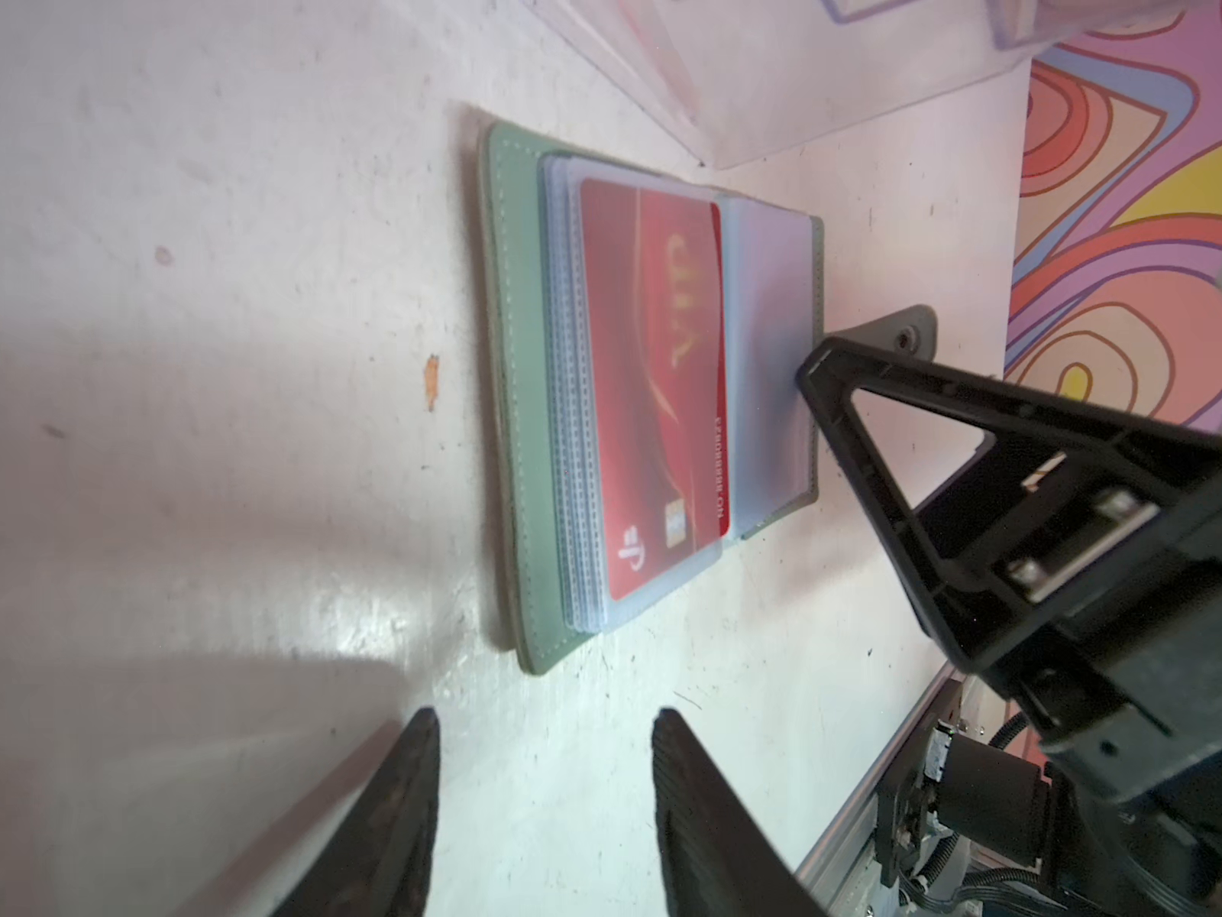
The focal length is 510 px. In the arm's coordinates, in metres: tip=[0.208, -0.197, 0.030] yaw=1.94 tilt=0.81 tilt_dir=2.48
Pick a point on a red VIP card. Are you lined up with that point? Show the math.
Red VIP card: pixel (652, 234)
Going straight down, the gripper lands at: (472, 695)
Gap right in the picture ≈ 0.045 m
Gap up in the picture ≈ 0.096 m
Picture right, in the arm's axes = (cos(yaw), sin(yaw)) = (cos(1.94), sin(1.94)) = (-0.361, 0.933)
Picture up, in the arm's axes = (-sin(yaw), cos(yaw)) = (-0.933, -0.361)
Move = gap right * picture right + gap up * picture up = 0.045 * (-0.361, 0.933) + 0.096 * (-0.933, -0.361) = (-0.106, 0.007) m
Goal = tip + move = (0.208, -0.197) + (-0.106, 0.007) = (0.102, -0.190) m
Distance to move = sqrt((-0.106)^2 + 0.007^2) = 0.106 m
Lined up (within 0.02 m)? 0.106 >= 0.02, so no
